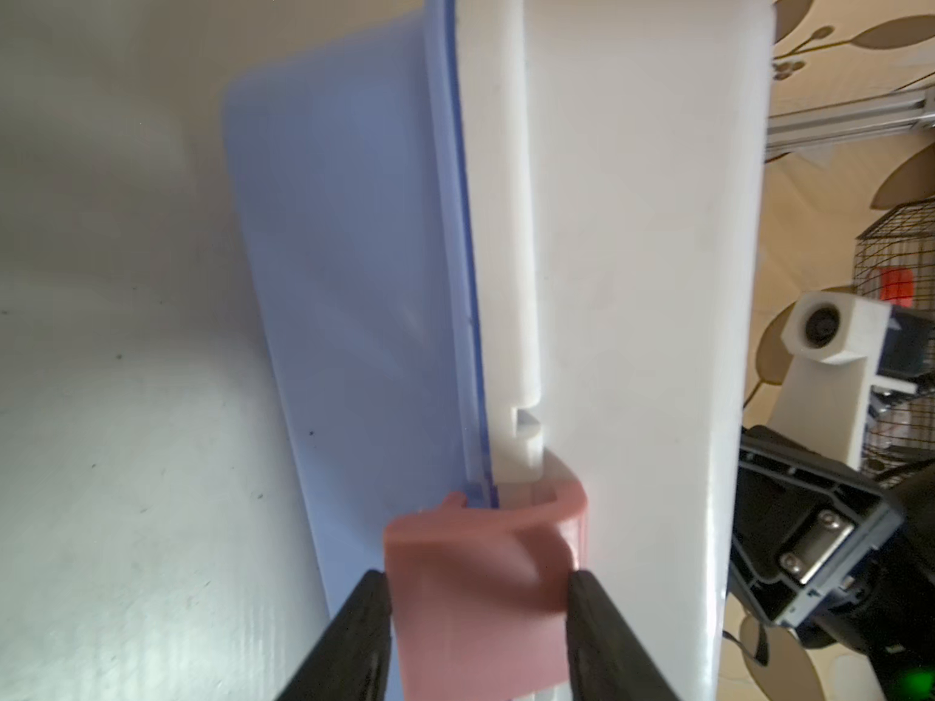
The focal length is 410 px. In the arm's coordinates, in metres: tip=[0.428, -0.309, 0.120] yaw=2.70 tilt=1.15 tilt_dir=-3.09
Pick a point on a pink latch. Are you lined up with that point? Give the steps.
Pink latch: at (472, 598)
Where the gripper would land if it went straight down: (476, 597)
Gap right in the picture ≈ -0.005 m
Gap up in the picture ≈ 0.003 m
Picture right, in the arm's axes = (cos(yaw), sin(yaw)) = (cos(2.70), sin(2.70)) = (-0.904, 0.427)
Picture up, in the arm's axes = (-sin(yaw), cos(yaw)) = (-0.427, -0.904)
Move = gap right × picture right + gap up × picture up = -0.005 × (-0.904, 0.427) + 0.003 × (-0.427, -0.904) = (0.003, -0.005) m
Goal = tip + move = (0.428, -0.309) + (0.003, -0.005) = (0.431, -0.314) m
Distance to move = √(0.003² + (-0.005)²) = 0.006 m
Lined up (within 0.02 m)? 0.006 < 0.02, so yes
